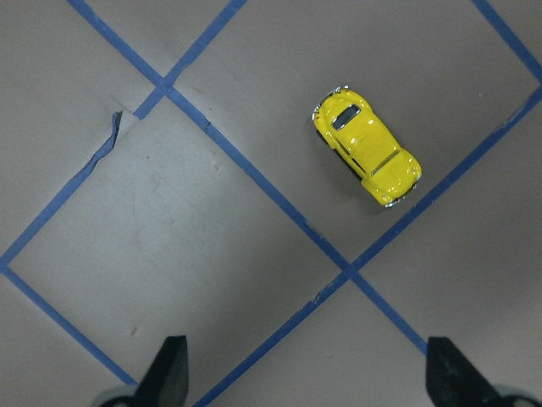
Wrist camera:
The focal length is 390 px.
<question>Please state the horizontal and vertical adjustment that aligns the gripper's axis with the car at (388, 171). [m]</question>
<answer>Right by 0.083 m and up by 0.066 m.</answer>
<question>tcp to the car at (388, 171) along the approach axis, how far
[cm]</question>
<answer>18.2 cm.</answer>
